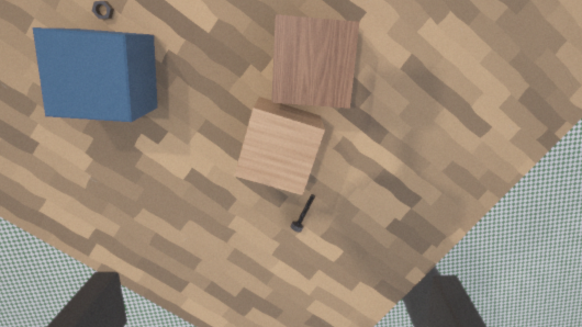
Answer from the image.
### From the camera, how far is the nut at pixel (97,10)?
31.5 cm

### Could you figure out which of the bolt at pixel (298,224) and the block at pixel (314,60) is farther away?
The bolt

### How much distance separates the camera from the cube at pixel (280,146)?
29.6 cm

